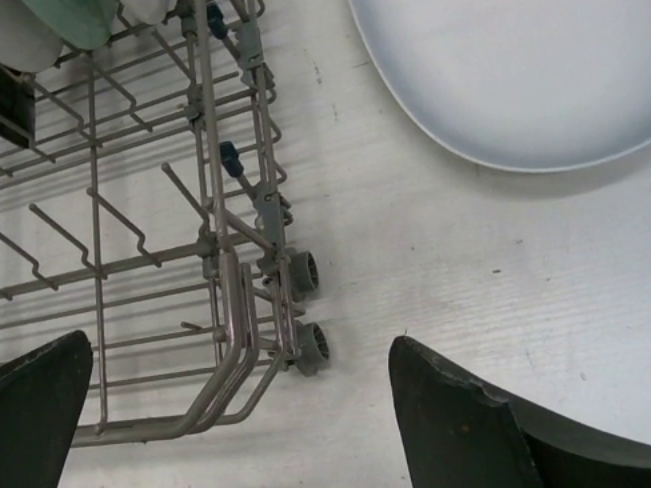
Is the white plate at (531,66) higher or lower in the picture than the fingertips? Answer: higher
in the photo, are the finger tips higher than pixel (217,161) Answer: no
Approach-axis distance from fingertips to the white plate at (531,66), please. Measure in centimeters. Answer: around 23.6 centimeters
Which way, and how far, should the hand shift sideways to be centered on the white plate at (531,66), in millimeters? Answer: right: 176 millimeters
